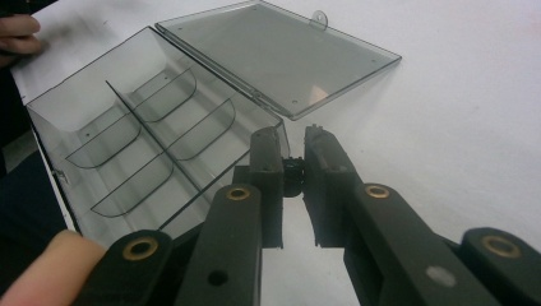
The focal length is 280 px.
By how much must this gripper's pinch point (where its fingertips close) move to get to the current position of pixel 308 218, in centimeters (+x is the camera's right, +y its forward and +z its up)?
(1.4, 5.7, -3.4)

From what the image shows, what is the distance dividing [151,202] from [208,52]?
0.163m

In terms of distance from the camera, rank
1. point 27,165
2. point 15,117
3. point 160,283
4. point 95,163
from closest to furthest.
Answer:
point 160,283 < point 95,163 < point 27,165 < point 15,117

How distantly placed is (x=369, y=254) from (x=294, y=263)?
10.1 centimetres

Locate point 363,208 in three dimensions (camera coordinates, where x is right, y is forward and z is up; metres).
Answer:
(0.022, 0.067, -0.013)

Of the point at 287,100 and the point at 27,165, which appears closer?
the point at 287,100

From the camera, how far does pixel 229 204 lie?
6.9cm

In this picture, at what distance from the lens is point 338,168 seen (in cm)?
7.7

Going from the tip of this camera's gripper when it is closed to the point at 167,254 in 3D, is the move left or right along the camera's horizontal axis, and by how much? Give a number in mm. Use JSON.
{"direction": "left", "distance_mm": 30}

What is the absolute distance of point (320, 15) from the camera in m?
0.279

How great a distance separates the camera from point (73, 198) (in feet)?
0.560

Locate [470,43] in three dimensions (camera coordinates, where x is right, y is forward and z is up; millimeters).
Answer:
(159, 218, 86)

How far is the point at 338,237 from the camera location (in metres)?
0.079

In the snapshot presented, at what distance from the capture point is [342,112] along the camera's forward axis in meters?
0.208

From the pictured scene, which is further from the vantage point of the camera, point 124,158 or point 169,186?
point 124,158

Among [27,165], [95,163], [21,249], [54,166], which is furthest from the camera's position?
[27,165]

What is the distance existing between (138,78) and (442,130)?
26.4cm

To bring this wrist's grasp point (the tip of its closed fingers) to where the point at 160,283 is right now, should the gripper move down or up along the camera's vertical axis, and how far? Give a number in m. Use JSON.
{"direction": "down", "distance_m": 0.018}

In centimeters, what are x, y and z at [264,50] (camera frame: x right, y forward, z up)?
(-0.5, 26.6, 9.9)

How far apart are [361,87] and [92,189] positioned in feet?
0.738

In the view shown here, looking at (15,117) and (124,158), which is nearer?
(124,158)

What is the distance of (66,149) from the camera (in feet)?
0.766

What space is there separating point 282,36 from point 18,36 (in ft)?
1.017

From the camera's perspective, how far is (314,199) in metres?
0.086

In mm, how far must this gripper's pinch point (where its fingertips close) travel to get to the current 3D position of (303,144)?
90

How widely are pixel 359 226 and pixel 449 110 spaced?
16.7 cm

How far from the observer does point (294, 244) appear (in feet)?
0.534
